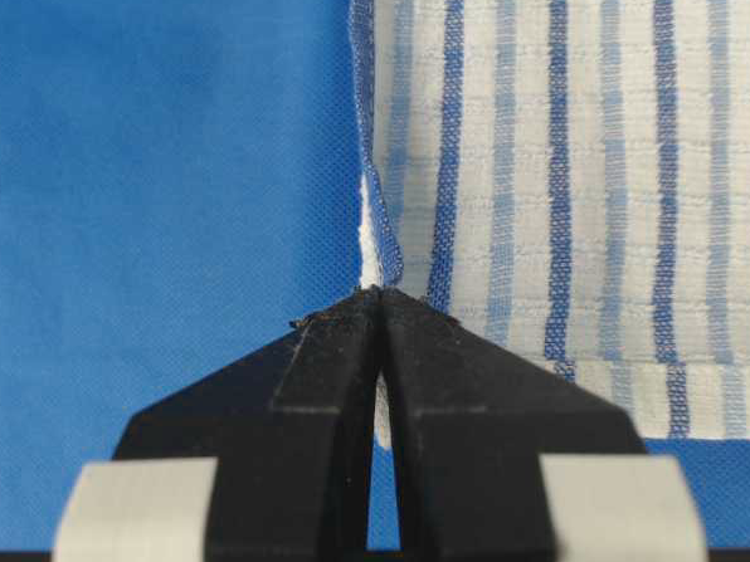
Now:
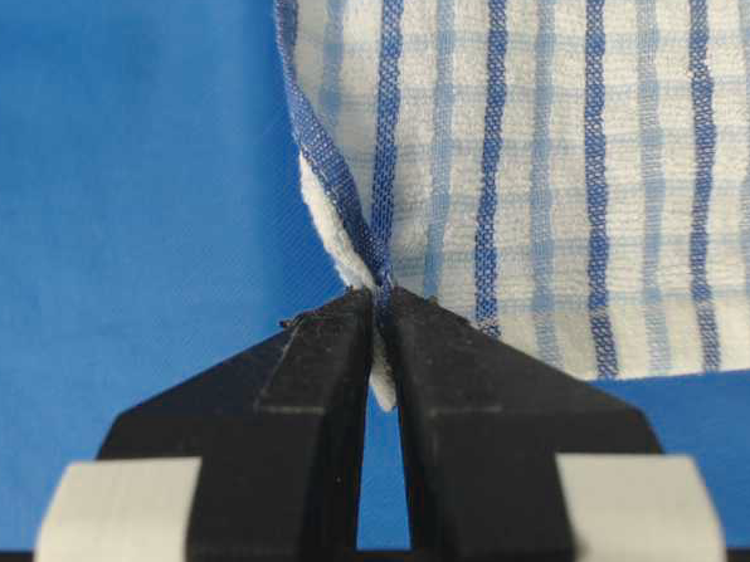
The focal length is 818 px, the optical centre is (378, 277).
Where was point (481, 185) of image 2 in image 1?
[548, 264]
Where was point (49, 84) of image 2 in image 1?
[103, 87]
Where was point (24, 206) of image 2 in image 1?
[60, 211]
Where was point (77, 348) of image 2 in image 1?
[96, 368]
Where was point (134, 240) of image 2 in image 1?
[170, 263]
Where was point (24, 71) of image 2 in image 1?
[79, 69]
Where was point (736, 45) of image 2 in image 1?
out of view
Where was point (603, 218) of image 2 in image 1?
[672, 314]
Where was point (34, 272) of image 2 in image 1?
[62, 281]
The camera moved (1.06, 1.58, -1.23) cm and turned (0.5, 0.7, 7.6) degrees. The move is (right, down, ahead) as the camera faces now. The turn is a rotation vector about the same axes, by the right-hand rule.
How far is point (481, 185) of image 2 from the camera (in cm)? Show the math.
Same point in image 1: (548, 264)
Lens distortion: small
Corrected for the turn = (548, 264) rotated by (-0.5, -0.7, -7.6) degrees = (535, 249)
Disparity in y = 249 - 185 = 64 px
Pixels from centre = 249 - 277 = -28 px
Depth = (focal length * move down - pixels from centre * move ahead) / disparity = (818 * 1.58 - (-28) * (-1.23)) / 64 = (1292.44 - 34.44) / 64 = 1258 / 64 = 19.7 cm
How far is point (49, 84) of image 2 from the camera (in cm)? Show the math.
Same point in image 1: (103, 87)
Lens distortion: small
Corrected for the turn = (103, 87) rotated by (-0.5, -0.7, -7.6) degrees = (70, 132)
Disparity in y = 132 - 84 = 48 px
Pixels from centre = 132 - 277 = -145 px
Depth = (focal length * move down - pixels from centre * move ahead) / disparity = (818 * 1.58 - (-145) * (-1.23)) / 48 = (1292.44 - 178.35) / 48 = 1114.09 / 48 = 23.2 cm
